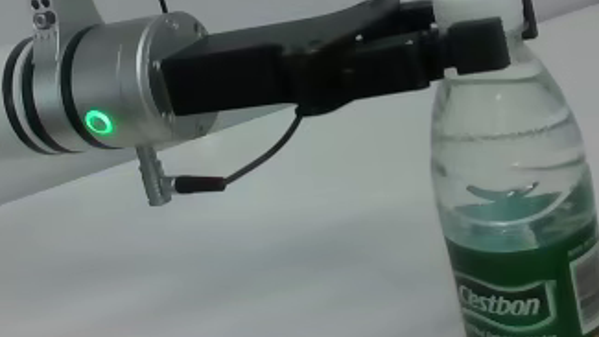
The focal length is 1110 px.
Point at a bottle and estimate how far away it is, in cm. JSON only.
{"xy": [513, 181], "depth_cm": 41.2}
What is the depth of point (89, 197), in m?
0.761
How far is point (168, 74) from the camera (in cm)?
46.7
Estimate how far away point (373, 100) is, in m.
0.797
